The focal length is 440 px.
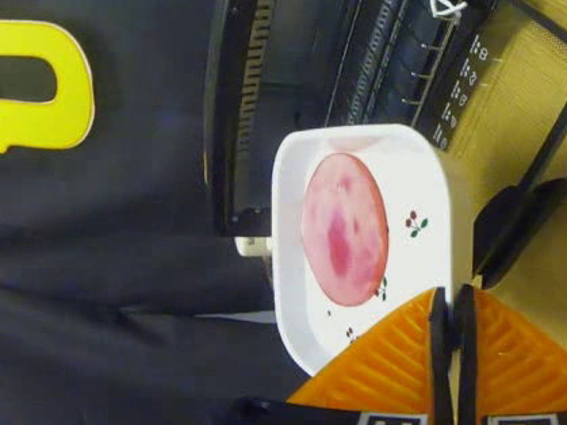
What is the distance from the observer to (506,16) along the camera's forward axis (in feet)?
0.708

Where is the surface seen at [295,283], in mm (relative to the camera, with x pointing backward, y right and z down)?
(-254, 5, 46)

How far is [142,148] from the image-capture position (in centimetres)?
87.2

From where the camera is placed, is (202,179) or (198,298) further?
(198,298)

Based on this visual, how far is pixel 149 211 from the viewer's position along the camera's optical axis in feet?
3.267

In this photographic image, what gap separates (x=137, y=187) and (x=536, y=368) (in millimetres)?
940

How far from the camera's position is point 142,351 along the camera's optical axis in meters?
1.056

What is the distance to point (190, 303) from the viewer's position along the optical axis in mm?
1253

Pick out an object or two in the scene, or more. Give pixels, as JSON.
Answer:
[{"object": "black toaster oven", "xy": [347, 25]}, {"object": "white rounded-square plate", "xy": [367, 234]}]

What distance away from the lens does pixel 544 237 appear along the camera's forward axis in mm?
249

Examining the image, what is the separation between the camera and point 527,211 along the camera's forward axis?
22.8cm

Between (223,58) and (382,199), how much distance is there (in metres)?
0.157

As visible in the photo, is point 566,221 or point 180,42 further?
point 180,42

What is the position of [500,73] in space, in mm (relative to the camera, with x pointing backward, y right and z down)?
(-253, 140, -105)

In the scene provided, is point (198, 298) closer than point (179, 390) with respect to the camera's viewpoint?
No

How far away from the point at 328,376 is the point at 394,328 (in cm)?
3.0

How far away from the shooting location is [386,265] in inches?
7.22

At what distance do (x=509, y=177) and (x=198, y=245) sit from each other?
2.956ft
